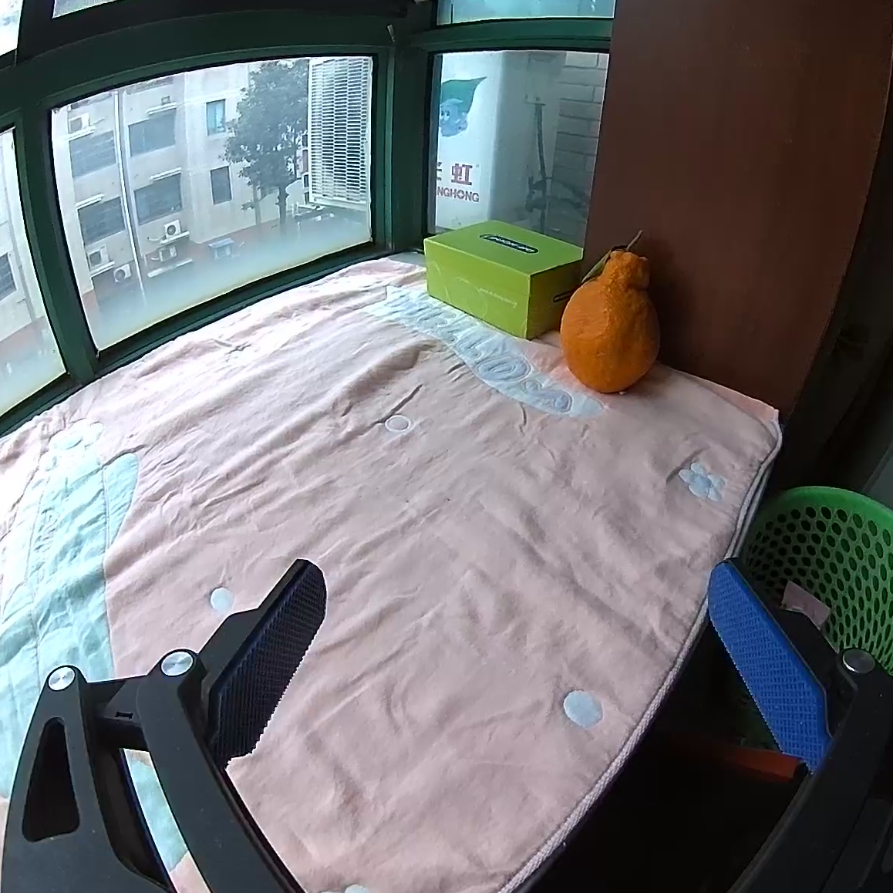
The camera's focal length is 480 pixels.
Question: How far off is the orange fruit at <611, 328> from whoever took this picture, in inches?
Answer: That's 17.7 inches.

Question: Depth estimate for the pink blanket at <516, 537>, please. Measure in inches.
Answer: Close to 13.6 inches.

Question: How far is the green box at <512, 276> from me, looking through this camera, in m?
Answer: Looks like 0.543 metres.

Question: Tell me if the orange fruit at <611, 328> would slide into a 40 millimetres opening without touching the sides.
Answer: No.

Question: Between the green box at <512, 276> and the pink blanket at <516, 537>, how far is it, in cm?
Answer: Somewhere around 32.8 centimetres.

